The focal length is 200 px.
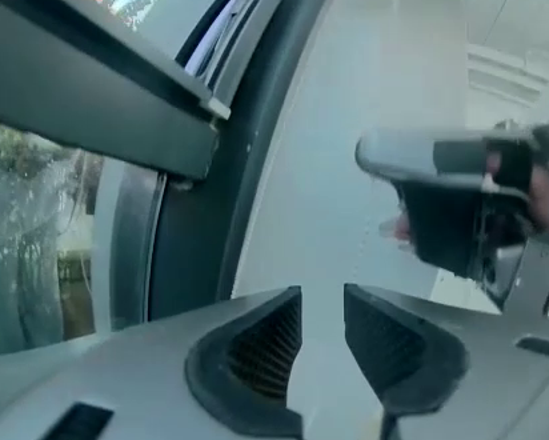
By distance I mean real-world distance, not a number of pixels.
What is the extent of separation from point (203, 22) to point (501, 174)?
1.245 ft

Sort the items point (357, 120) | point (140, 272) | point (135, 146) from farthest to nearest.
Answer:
point (140, 272) → point (357, 120) → point (135, 146)

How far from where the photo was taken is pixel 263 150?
23.8 cm

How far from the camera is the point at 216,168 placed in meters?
0.24

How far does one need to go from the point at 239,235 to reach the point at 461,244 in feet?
0.72

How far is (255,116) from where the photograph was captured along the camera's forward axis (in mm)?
220

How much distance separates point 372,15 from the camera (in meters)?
0.18

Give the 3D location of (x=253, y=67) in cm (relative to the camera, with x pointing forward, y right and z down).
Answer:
(22.1, -3.5, -19.6)

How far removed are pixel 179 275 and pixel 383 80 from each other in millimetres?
367

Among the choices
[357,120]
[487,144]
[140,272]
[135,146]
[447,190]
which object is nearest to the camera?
[487,144]

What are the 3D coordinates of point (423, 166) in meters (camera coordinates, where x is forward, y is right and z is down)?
(0.081, 0.074, -0.026)

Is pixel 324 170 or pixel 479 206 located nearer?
pixel 479 206

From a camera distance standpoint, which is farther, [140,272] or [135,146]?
[140,272]

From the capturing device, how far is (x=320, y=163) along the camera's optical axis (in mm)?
229

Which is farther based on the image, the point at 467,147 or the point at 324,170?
the point at 324,170

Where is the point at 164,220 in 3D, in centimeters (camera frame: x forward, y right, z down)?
(28.1, -15.6, 0.4)

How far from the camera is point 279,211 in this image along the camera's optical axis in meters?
0.25

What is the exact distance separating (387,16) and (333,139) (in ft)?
0.70

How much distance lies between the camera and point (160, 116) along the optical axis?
0.17 meters

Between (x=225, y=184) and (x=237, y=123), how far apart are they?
0.07 m

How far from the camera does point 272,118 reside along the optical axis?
0.757ft

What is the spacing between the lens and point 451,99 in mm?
144

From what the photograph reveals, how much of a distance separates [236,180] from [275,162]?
2.29 inches
